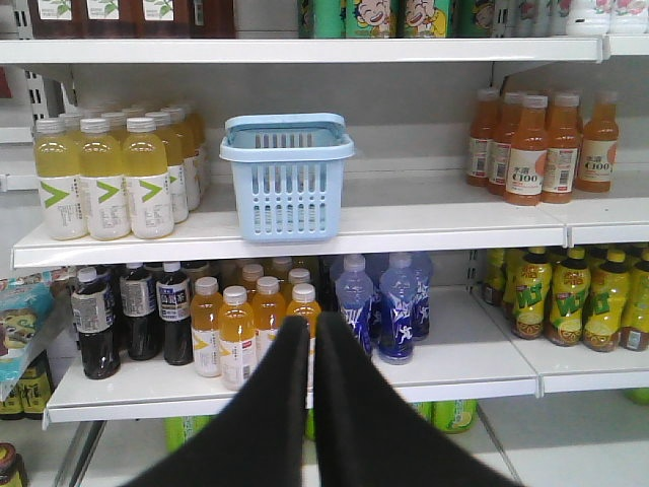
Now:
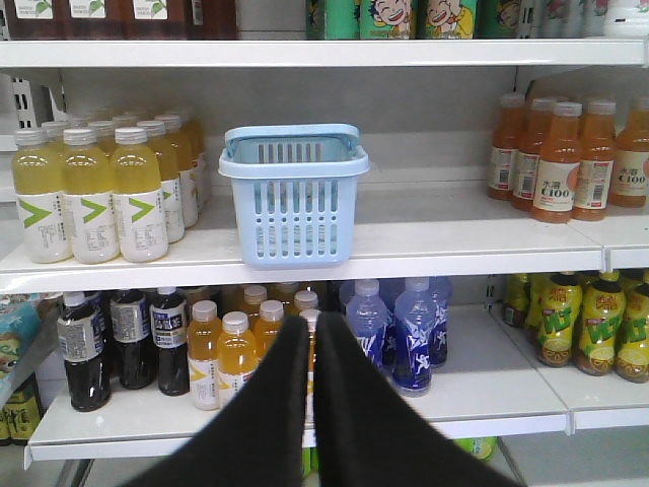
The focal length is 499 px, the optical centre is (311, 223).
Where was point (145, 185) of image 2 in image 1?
[153, 169]
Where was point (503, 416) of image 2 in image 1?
[478, 380]
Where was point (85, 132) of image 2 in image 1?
[100, 121]
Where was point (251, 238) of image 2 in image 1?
[249, 216]
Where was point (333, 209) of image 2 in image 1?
[322, 190]
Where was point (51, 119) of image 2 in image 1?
[63, 112]
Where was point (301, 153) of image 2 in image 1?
[294, 141]
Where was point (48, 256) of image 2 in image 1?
[66, 233]
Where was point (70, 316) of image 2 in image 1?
[83, 291]
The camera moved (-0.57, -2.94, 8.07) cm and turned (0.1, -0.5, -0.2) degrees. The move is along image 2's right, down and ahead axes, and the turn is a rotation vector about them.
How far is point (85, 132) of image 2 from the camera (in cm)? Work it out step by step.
Same point in image 1: (100, 121)
Lens distortion: small
With the camera's turn undone = (100, 121) rotated by (-0.1, 0.5, 0.2) degrees = (106, 122)
Disparity in x = 106 - 85 = 21 px
Pixels from centre = 106 - 311 = -205 px
Depth = (focal length · move right - pixels from centre · move ahead) / disparity = (499 · (-0.57) - (-205) · 8.07) / 21 = (-284.43 - (-1654.35)) / 21 = 1369.92 / 21 = 65.2 cm
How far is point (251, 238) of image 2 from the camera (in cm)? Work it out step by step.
Same point in image 1: (249, 216)
Lens distortion: small
With the camera's turn undone = (249, 216) rotated by (-0.1, 0.5, 0.2) degrees = (253, 217)
Disparity in y = 217 - 238 = -21 px
Pixels from centre = 217 - 223 = -6 px
Depth = (focal length · move down - pixels from centre · move ahead) / disparity = (499 · (-2.94) - (-6) · 8.07) / (-21) = (-1467.06 - (-48.42)) / (-21) = -1418.64 / (-21) = 67.6 cm
